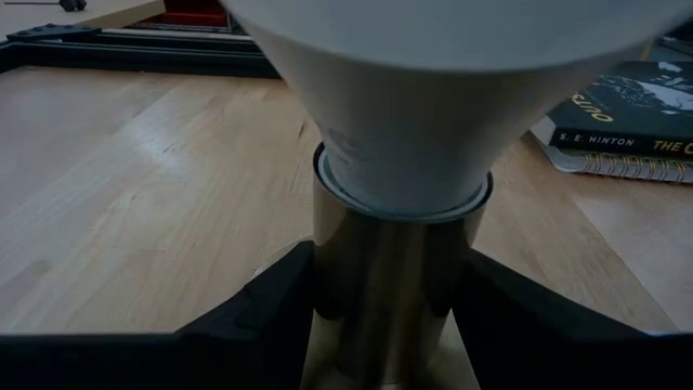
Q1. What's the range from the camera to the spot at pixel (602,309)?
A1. 14.4 cm.

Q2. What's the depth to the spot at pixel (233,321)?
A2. 6.1 cm.

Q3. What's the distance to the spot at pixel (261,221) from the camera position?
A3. 18.0 cm.

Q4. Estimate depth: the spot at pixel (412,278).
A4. 7.7 cm.

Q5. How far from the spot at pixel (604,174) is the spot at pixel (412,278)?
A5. 22.1 cm.

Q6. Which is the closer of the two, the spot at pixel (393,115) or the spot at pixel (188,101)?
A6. The spot at pixel (393,115).

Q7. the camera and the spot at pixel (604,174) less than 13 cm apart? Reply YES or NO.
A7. NO.

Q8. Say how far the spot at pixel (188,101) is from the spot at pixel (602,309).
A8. 32.3 cm.

